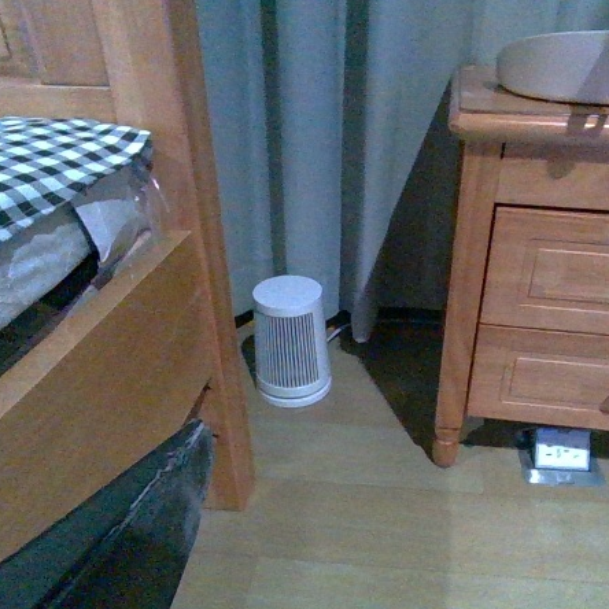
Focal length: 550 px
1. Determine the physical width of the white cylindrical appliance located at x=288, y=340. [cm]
11.8
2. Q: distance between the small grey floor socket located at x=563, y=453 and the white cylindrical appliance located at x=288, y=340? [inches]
17.7
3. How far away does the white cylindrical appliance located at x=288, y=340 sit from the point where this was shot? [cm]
86.6
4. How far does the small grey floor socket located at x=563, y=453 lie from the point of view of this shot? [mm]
809
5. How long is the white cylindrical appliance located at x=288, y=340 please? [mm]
219
